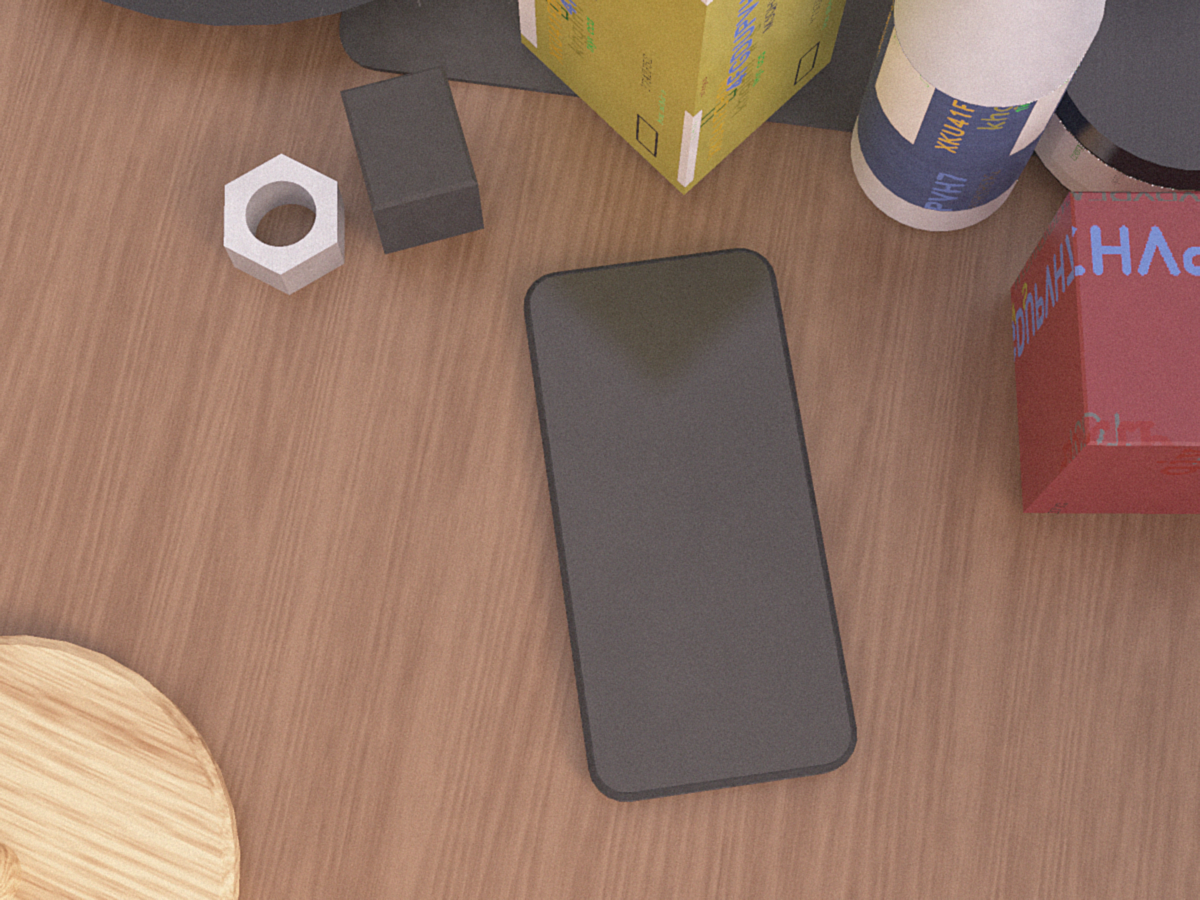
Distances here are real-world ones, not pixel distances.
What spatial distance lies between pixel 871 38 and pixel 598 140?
0.089 m

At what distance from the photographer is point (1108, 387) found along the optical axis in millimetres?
474

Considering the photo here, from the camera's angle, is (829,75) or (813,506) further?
(829,75)

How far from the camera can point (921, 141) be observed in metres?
0.510

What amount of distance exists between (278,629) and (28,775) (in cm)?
7.6

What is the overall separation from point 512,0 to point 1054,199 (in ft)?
0.569

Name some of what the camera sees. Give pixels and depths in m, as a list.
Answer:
- nut [270, 194]: 0.554 m

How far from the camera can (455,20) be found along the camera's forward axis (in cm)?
57.8

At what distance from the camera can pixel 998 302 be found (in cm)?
55.7

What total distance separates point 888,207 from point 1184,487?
0.387 ft

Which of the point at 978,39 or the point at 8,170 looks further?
the point at 8,170

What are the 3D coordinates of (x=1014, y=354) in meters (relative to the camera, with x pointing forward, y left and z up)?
(0.551, -0.120, 0.028)

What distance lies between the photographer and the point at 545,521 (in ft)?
1.766

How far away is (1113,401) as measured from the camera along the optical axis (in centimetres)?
47.3

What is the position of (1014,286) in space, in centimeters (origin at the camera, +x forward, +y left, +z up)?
(55.2, -12.0, 4.7)

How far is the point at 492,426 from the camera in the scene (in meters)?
0.546

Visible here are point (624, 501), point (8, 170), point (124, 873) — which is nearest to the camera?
point (124, 873)

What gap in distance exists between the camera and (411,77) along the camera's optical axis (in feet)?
1.759
